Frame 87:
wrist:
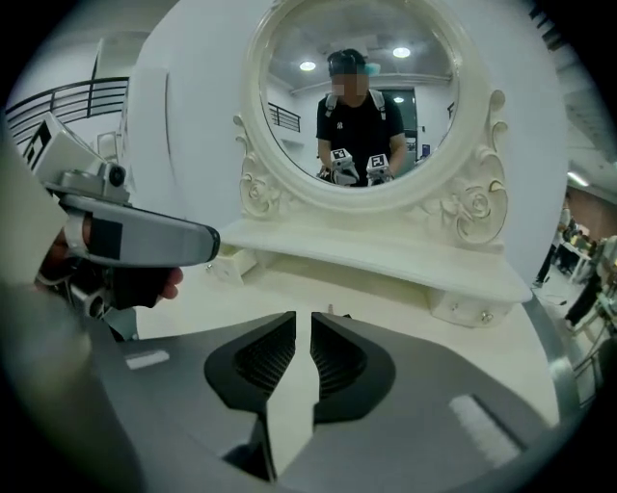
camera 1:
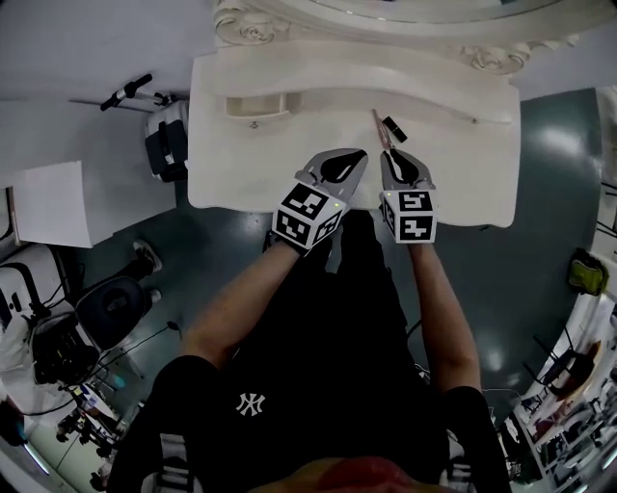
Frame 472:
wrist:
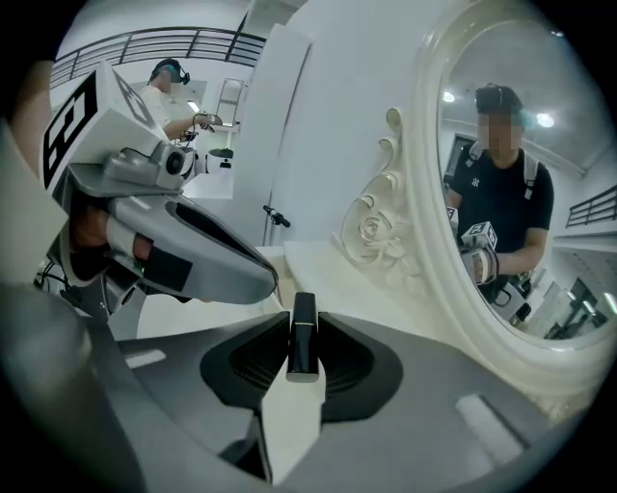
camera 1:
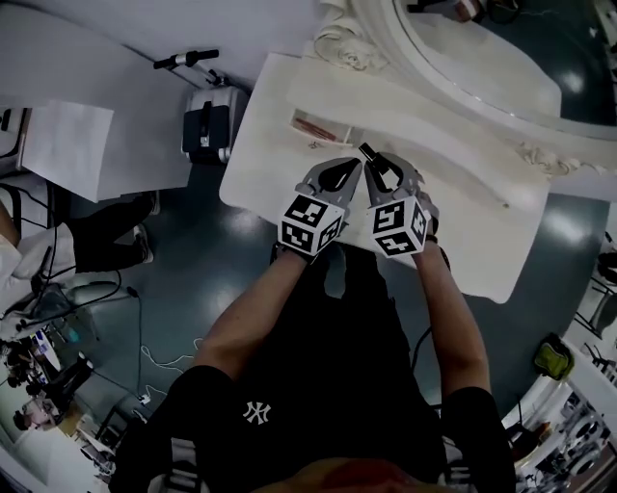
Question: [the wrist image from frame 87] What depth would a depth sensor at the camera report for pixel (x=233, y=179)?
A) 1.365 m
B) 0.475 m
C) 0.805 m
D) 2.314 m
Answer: B

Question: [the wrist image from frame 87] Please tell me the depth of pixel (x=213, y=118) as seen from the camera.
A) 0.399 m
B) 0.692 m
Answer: A

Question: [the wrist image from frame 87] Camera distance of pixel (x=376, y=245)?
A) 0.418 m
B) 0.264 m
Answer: B

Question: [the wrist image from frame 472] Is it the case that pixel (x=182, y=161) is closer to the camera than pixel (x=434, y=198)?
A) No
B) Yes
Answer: B

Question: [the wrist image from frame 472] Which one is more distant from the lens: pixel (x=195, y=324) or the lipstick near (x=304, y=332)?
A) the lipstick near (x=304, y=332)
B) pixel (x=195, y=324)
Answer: B

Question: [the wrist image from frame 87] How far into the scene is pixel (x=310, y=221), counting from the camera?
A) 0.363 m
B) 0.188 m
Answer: A

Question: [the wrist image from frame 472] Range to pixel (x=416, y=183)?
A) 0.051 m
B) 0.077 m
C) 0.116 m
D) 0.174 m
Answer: D

